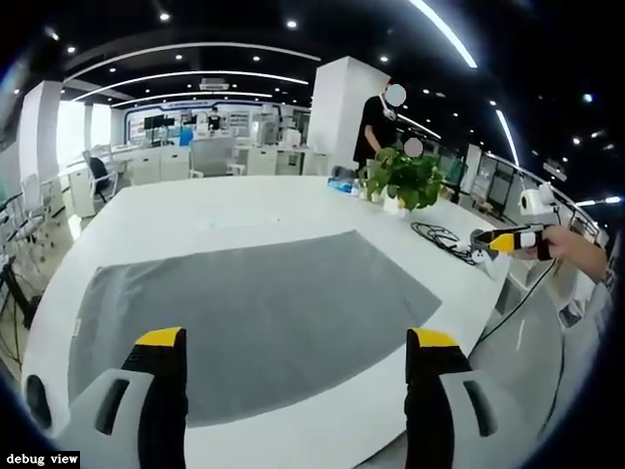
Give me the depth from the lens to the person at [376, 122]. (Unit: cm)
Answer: 152.6 centimetres
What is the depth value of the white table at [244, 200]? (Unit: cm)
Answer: 73.7 centimetres
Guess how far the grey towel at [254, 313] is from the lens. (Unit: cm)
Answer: 30.6 centimetres
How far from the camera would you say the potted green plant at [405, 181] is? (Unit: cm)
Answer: 71.9 centimetres
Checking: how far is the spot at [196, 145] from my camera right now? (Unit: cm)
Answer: 196.6 centimetres
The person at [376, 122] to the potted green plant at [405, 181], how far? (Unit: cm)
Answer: 114.7 centimetres
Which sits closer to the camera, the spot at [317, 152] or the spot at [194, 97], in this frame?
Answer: The spot at [317, 152]
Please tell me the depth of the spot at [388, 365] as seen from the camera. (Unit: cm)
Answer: 24.6 centimetres
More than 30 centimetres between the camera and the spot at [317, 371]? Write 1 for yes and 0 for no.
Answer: 0
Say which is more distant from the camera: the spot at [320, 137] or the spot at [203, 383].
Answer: The spot at [320, 137]
